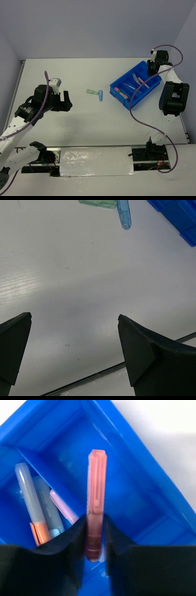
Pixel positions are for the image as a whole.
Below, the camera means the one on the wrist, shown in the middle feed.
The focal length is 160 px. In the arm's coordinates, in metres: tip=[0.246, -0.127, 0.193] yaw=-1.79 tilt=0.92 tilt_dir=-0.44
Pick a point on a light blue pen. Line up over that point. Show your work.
Light blue pen: pixel (124, 214)
Going straight down, the gripper lands at: (52, 307)
Offset right in the picture ≈ 0.150 m
Offset up in the picture ≈ 0.204 m
Picture right, in the arm's axes = (cos(yaw), sin(yaw)) = (cos(-1.79), sin(-1.79)) = (-0.217, -0.976)
Picture up, in the arm's axes = (-sin(yaw), cos(yaw)) = (0.976, -0.217)
Move = offset right · picture right + offset up · picture up = 0.150 · (-0.217, -0.976) + 0.204 · (0.976, -0.217) = (0.167, -0.191) m
New position = tip + move = (0.246, -0.127) + (0.167, -0.191) = (0.413, -0.318) m
Distance to move = √(0.167² + (-0.191)²) = 0.254 m
Lined up before the move (within 0.02 m)? 0.254 ≥ 0.02, so no
